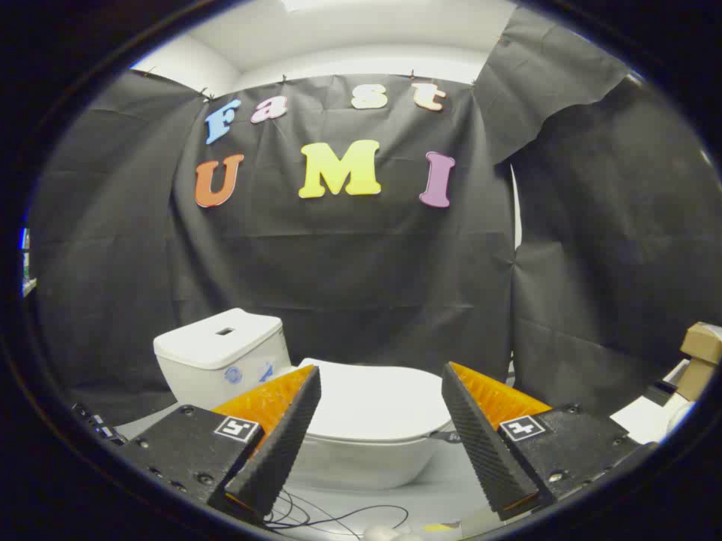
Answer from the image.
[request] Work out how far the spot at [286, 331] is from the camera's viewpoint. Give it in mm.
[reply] 1210
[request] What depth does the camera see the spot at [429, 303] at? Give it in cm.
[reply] 112.6
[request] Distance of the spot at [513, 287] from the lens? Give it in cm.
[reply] 94.0
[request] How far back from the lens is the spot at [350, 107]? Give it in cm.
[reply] 101.6
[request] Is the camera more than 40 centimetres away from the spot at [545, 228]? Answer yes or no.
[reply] Yes
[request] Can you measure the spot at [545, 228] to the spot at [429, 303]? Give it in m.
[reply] 0.670
